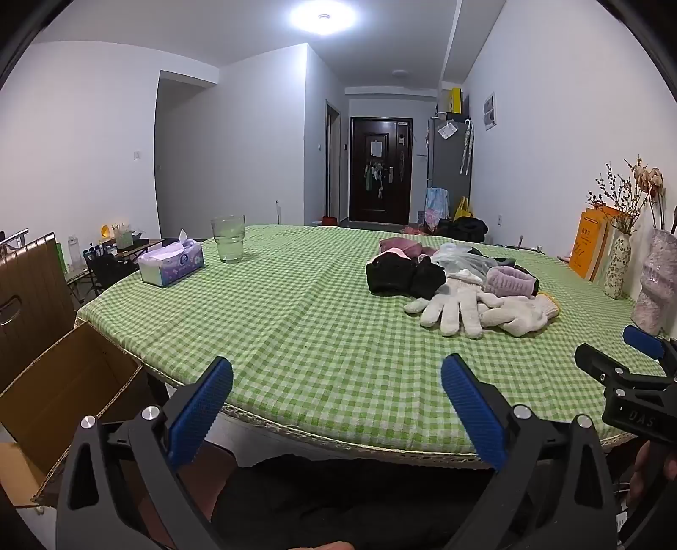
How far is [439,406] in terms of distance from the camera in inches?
8.87

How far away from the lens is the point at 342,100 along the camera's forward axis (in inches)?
154.82

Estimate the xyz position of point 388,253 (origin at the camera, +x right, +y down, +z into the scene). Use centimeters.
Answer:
(9.6, -5.9, 47.6)

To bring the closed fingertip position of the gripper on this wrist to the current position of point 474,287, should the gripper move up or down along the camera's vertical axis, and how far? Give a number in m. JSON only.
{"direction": "up", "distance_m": 0.031}

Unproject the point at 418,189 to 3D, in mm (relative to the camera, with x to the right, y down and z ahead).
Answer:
(1613, -1881, 4713)

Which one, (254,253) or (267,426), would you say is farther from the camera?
(254,253)

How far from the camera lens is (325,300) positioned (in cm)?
43.4

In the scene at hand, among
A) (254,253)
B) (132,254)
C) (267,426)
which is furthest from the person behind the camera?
(132,254)

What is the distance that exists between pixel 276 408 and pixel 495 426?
210 millimetres

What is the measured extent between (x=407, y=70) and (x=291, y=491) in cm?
462.8

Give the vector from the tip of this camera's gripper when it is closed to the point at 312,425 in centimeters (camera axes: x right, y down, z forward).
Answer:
(-2.2, 9.3, 8.2)

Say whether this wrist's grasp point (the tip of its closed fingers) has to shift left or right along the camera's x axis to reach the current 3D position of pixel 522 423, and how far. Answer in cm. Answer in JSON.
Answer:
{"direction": "right", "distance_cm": 5.6}

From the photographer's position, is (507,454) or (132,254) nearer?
(507,454)

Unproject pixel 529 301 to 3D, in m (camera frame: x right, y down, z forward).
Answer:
(0.352, 0.031, 0.379)

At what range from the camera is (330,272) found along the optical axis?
54.6 centimetres

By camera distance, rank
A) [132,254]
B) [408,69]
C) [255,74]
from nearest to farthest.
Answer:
[132,254]
[255,74]
[408,69]

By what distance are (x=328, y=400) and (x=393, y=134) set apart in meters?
5.276

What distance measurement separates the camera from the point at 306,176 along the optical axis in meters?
2.988

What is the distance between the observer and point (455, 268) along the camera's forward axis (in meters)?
0.521

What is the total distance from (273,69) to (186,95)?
160.4 centimetres

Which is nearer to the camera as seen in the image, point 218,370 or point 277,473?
point 218,370

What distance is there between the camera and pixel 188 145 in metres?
3.058

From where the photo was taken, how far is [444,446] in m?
0.184

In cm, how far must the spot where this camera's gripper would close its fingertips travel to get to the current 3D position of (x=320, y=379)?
15.0

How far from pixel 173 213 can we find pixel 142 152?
5.762ft

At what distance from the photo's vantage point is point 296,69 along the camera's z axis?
7.653 ft

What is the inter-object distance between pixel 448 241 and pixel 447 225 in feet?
4.702
